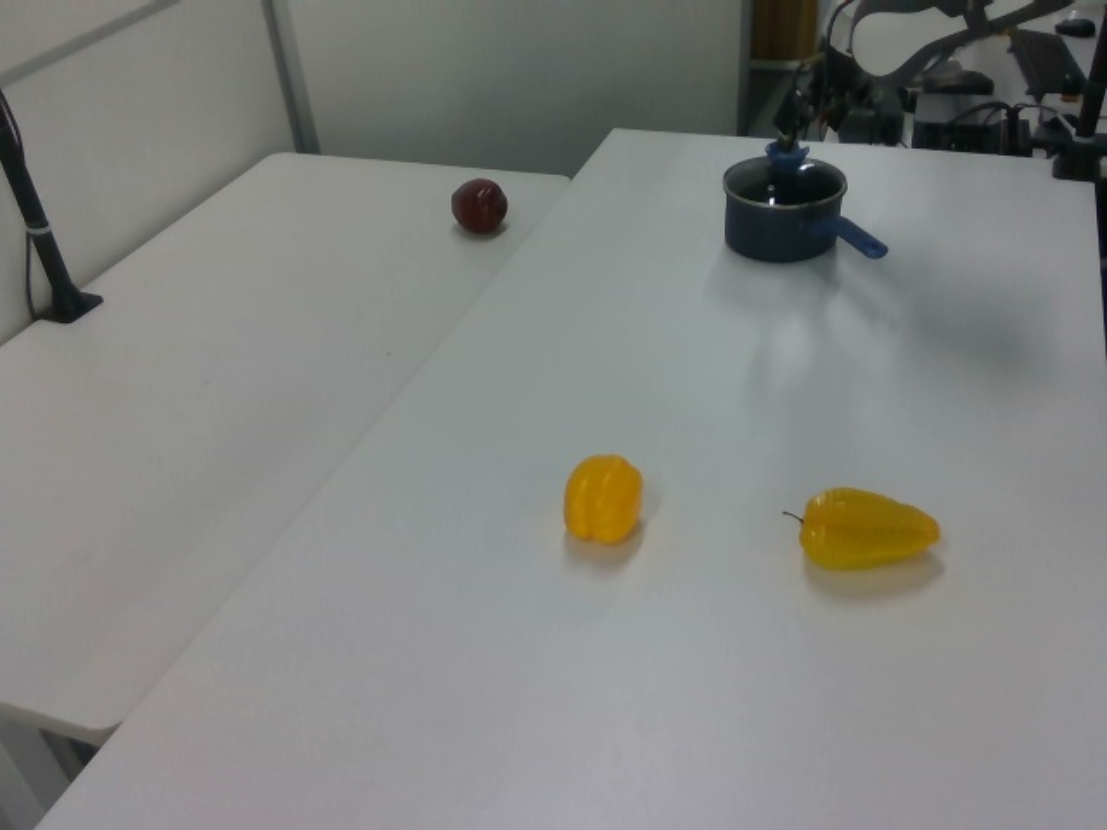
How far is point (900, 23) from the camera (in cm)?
109.6
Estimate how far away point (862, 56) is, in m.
1.14
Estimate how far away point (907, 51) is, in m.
1.10
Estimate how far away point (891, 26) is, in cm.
110.3
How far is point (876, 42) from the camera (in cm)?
111.9
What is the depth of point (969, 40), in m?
1.06
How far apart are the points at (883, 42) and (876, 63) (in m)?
0.02
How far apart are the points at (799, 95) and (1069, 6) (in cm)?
37.5
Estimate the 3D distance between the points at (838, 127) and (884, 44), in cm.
33.5
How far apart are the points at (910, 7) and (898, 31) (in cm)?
2.5
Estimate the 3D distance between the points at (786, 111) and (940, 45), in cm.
28.5
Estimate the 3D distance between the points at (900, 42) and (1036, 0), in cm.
14.1
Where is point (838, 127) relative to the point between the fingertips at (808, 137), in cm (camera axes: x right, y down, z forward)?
4.2, -1.6, 0.7
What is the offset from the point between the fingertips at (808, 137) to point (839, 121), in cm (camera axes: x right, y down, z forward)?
4.2, -2.1, 0.0
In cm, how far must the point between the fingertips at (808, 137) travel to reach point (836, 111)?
5.1
